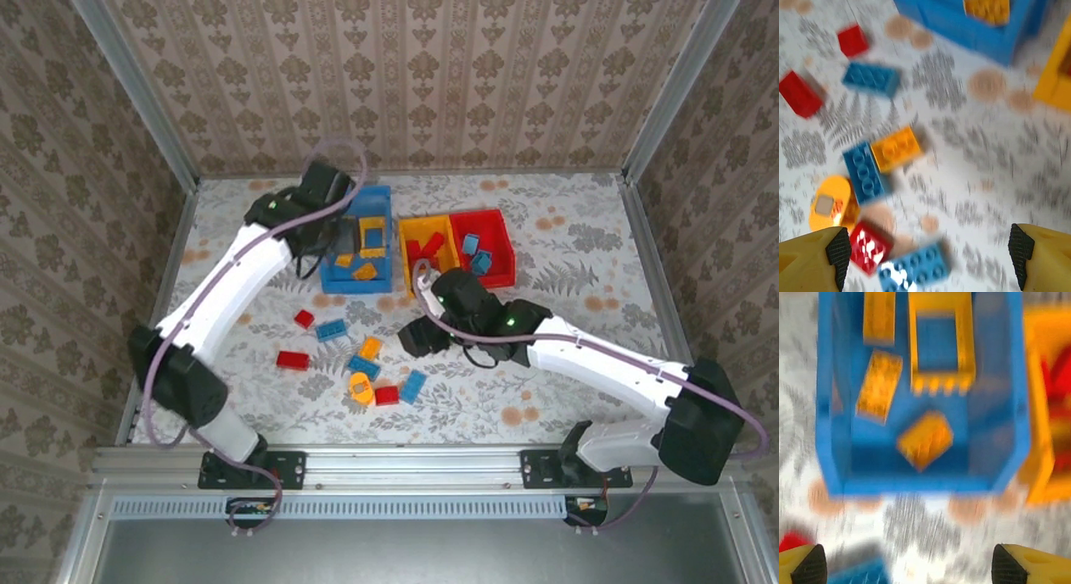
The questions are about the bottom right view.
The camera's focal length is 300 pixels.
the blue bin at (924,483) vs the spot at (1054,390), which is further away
The spot at (1054,390), it's more distant.

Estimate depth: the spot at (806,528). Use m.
0.293 m.

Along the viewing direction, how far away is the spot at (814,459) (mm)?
I'd estimate 303 mm.

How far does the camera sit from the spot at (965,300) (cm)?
I'd say 32.4 cm.

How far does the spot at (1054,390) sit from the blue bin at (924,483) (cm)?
~17.1 cm

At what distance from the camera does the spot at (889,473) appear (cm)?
Depth: 30.9 cm.

